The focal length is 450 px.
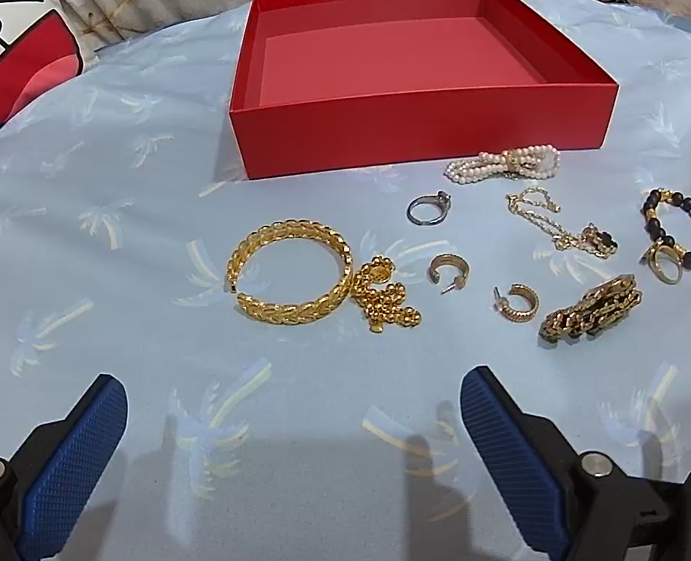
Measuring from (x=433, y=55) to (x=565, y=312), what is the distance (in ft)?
0.907

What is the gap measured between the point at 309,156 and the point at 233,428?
0.533 ft

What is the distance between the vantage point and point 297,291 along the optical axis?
196 millimetres

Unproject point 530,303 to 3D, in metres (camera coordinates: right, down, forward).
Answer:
(0.080, 0.011, 0.181)

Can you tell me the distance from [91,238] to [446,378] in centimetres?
20.7

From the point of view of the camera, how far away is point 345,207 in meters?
0.235

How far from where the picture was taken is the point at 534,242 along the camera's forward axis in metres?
0.207

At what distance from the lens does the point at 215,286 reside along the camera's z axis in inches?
7.91

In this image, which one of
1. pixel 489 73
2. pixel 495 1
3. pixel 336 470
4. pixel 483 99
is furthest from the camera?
pixel 495 1

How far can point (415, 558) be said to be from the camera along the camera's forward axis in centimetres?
11.6

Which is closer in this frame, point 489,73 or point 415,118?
point 415,118

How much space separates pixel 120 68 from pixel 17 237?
27.1 cm

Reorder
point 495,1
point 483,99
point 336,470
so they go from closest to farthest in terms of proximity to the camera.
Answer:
point 336,470
point 483,99
point 495,1

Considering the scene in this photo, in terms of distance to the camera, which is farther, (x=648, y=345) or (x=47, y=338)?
(x=47, y=338)

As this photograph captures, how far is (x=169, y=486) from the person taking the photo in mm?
134

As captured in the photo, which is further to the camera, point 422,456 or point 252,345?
point 252,345

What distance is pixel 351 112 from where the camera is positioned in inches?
9.10

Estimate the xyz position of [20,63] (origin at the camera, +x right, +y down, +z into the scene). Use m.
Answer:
(-0.373, -0.250, 0.375)

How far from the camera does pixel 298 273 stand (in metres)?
0.204

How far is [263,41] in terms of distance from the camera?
384mm

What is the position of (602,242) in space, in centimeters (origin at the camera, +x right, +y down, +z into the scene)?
(13.1, -1.7, 20.1)

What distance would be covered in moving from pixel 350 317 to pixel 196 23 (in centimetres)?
49.1

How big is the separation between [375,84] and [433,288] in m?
0.206
